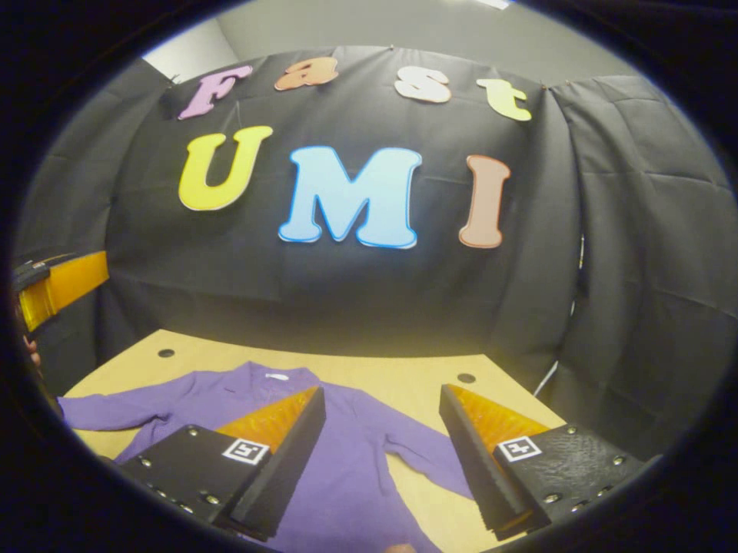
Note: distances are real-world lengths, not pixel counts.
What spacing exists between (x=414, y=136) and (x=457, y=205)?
22.7 centimetres

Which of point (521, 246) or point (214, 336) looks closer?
point (521, 246)

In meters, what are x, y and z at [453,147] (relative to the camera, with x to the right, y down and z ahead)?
(0.209, -0.375, 0.517)

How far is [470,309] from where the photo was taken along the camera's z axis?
628 mm

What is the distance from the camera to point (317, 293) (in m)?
0.607

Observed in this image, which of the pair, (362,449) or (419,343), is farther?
(419,343)

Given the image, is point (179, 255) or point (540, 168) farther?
point (179, 255)

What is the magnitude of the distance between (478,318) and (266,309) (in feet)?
1.938

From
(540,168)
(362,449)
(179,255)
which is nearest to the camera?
(362,449)

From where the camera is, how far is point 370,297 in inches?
24.13

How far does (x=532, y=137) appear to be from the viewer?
0.485 metres

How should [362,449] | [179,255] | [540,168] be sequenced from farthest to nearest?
[179,255] > [540,168] > [362,449]

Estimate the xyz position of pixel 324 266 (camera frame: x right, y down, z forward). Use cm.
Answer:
(-10.7, -2.9, 58.8)

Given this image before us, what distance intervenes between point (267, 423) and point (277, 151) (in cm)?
63.6

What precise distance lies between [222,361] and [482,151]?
946 millimetres

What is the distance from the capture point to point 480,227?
563mm

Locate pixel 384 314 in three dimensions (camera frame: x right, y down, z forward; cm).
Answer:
(4.0, 11.1, 62.3)

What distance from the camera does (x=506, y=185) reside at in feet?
1.767

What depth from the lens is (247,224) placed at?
0.575m

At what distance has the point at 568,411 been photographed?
40.0cm

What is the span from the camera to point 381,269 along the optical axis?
1.952 feet

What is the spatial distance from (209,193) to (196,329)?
475 mm

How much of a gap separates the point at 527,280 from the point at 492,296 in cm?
11.3
